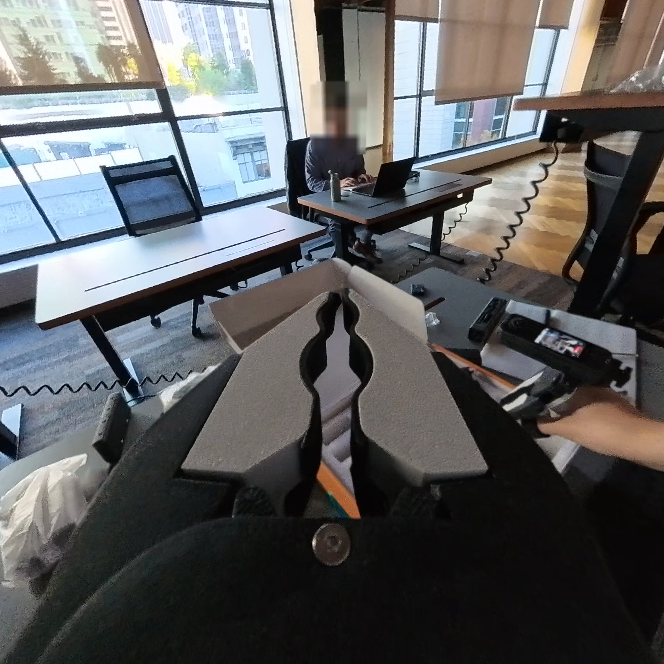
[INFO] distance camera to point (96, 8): 2347 millimeters
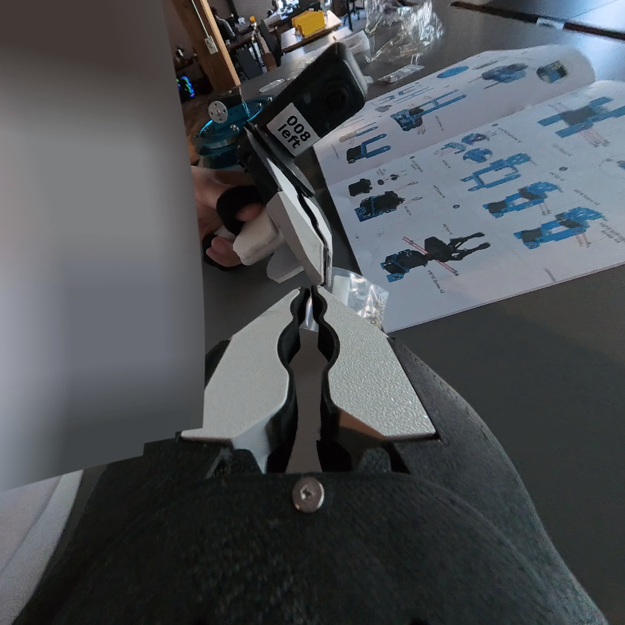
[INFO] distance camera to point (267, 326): 102 millimeters
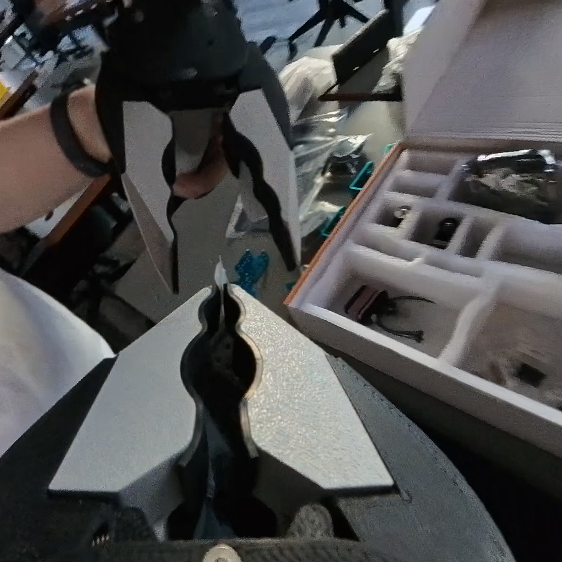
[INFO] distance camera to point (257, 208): 235 millimeters
